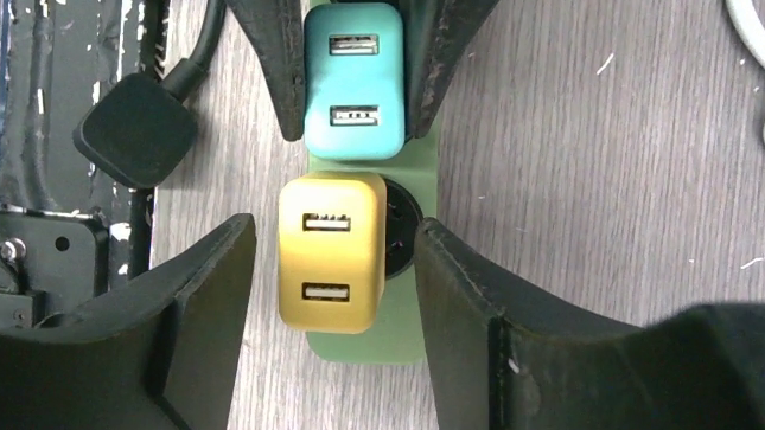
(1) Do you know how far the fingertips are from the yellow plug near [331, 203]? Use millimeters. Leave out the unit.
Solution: 21
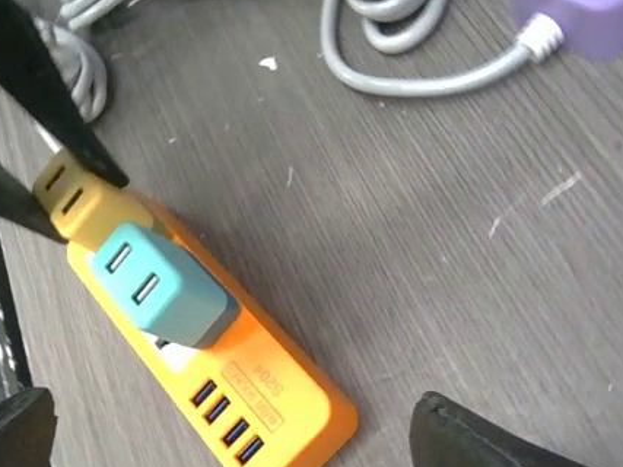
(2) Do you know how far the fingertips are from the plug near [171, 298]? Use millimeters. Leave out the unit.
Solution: 75
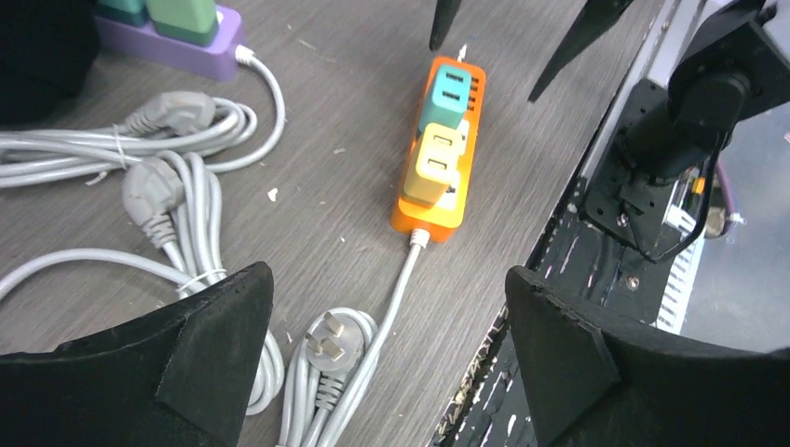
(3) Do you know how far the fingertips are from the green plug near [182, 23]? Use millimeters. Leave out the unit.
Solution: 260
